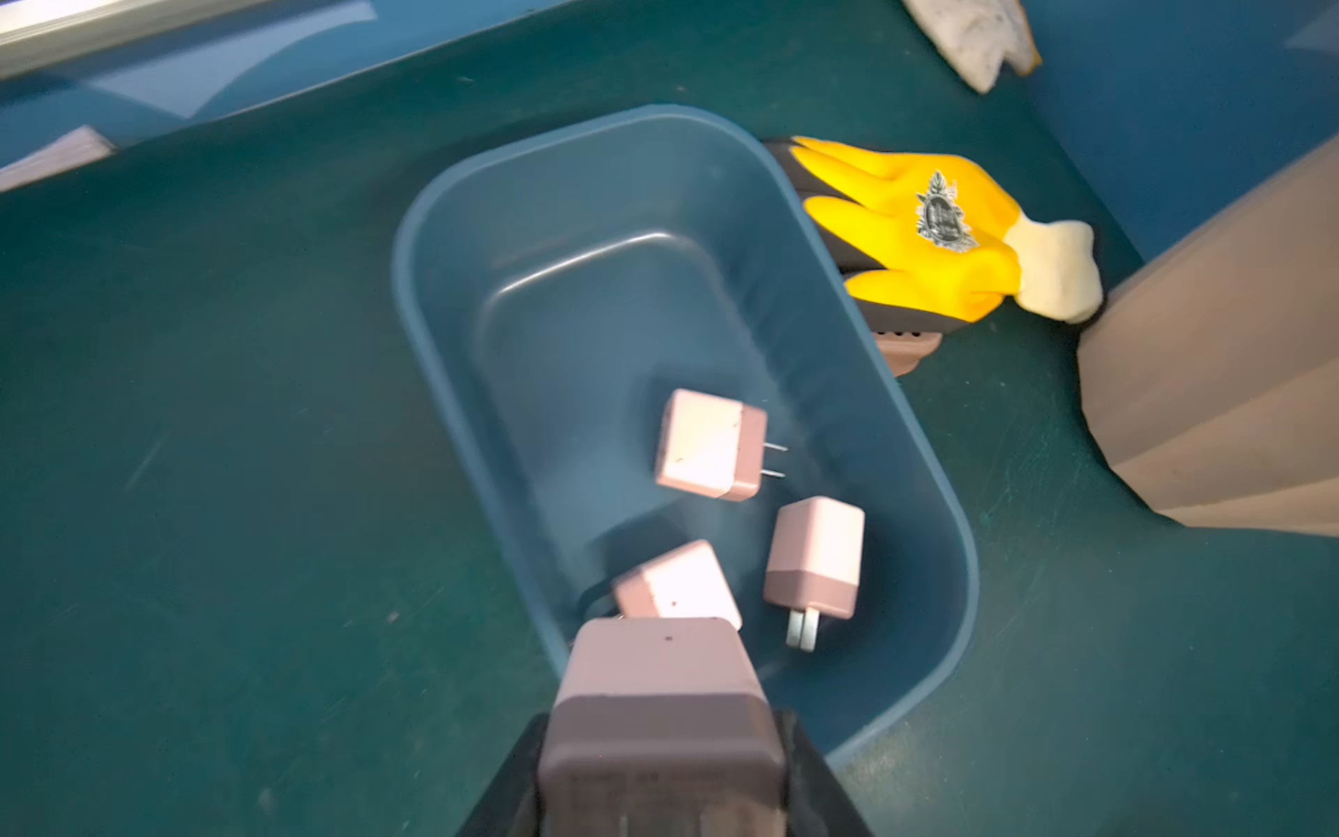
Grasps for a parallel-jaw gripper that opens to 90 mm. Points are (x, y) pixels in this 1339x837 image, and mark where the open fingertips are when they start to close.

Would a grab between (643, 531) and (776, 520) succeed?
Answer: No

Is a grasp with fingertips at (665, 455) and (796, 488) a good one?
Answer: No

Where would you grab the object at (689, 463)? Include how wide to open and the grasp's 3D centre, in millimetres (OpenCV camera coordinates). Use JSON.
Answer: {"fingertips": [[635, 439], [768, 464]], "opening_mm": 68, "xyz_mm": [20, 4, 229]}

